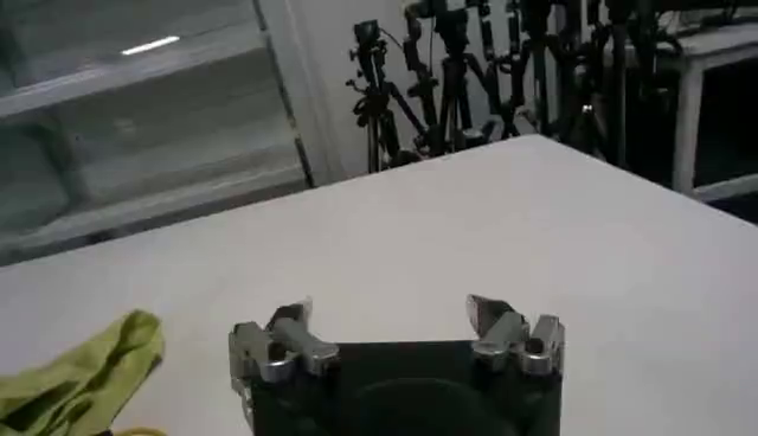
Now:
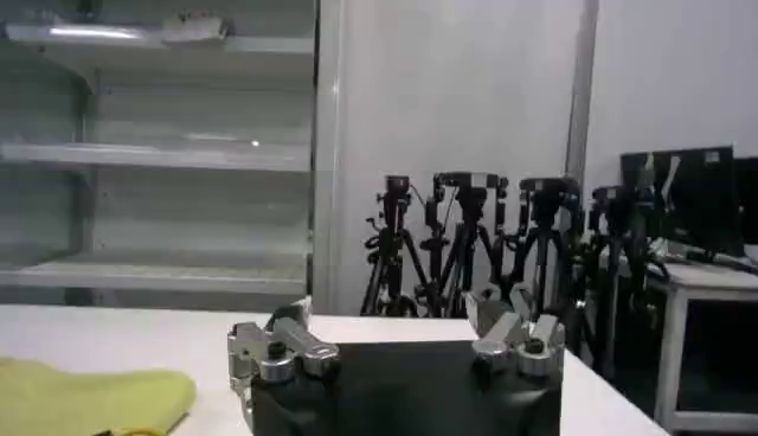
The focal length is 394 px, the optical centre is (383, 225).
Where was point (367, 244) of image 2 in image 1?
[355, 110]
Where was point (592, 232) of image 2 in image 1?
[592, 27]
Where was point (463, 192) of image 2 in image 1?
[441, 21]
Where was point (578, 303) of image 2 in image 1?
[585, 108]
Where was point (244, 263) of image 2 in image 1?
[240, 165]
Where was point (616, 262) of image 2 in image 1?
[622, 54]
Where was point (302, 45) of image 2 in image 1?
out of view
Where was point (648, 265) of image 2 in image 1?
[658, 45]
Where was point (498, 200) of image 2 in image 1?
[481, 20]
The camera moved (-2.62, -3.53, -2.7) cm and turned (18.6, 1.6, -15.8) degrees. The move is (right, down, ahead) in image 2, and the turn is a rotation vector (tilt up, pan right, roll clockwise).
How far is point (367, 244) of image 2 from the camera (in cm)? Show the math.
In image 1: (355, 110)
Lens distortion: small
Corrected for the turn = (355, 110) rotated by (-18.6, -1.6, 15.8) degrees = (359, 235)
Disparity in y = 235 - 244 = -9 px, too small to triangulate
Estimated depth ≈ 146.6 cm
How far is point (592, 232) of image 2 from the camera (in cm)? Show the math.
In image 1: (592, 27)
Lens distortion: small
Corrected for the turn = (592, 27) rotated by (-18.6, -1.6, 15.8) degrees = (588, 224)
Disparity in y = 224 - 232 = -8 px, too small to triangulate
Estimated depth ≈ 152.5 cm
